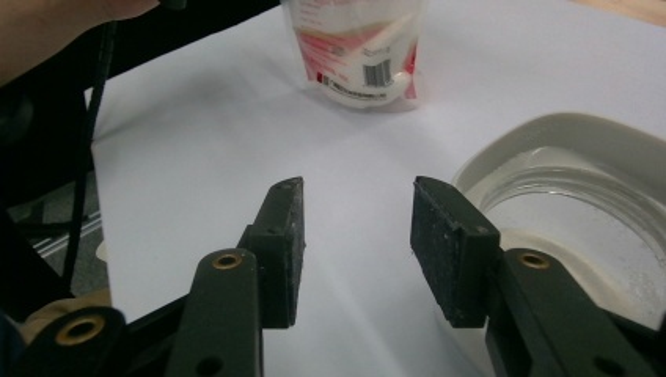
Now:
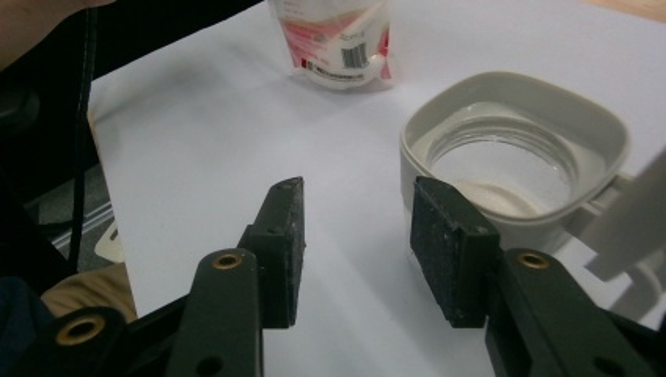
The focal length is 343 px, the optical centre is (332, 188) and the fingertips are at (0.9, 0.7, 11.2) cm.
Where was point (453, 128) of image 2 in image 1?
[510, 177]
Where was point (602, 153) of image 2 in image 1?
out of view
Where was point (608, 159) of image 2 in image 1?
out of view
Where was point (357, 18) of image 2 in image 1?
[381, 30]
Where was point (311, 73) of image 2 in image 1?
[327, 88]
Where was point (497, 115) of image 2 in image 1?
[567, 166]
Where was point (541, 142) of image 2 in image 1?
[623, 203]
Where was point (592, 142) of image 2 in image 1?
out of view
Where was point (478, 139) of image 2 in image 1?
[538, 190]
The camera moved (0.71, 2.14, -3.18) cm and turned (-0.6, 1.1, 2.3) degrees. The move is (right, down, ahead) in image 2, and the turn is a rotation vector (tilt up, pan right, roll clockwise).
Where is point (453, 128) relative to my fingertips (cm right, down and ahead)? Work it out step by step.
Match in image 1: (510, 177)
Lens distortion: small
Corrected for the turn = (510, 177) rotated by (0.6, -1.1, -2.3) degrees = (501, 167)
Parallax in x = 501 - 453 = 48 px
Pixels from centre = 501 - 332 = 169 px
Depth = (focal length * move right - pixels from centre * move ahead) / parallax = (343 * 0.71 - 169 * (-3.18)) / 48 = (243.53 - (-537.42)) / 48 = 780.95 / 48 = 16.3 cm
Right of the camera = (x - centre x) * depth / focal length = (453 - 332) * 16.3 / 343 = 5.8 cm
Down from the camera = (y - centre y) * depth / focal length = (128 - 188) * 16.3 / 343 = -2.9 cm
From the fingertips = (right, down, depth) - fingertips = (5.8, -2.9, 16.3) - (0.9, 0.7, 11.2) = (4.9, -3.6, 5.1) cm
Between the fingers? no
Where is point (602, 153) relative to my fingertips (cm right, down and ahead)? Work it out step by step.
Match in image 1: out of view, so can't triangulate
Estimated depth ~ 13.2 cm
Right of the camera = (x - centre x) * depth / focal length = (602 - 332) * 13.2 / 343 = 10.4 cm
Down from the camera = (y - centre y) * depth / focal length = (153 - 188) * 13.2 / 343 = -1.3 cm
From the fingertips = (right, down, depth) - fingertips = (10.4, -1.3, 13.2) - (0.9, 0.7, 11.2) = (9.5, -2.0, 2.0) cm
Between the fingers? no
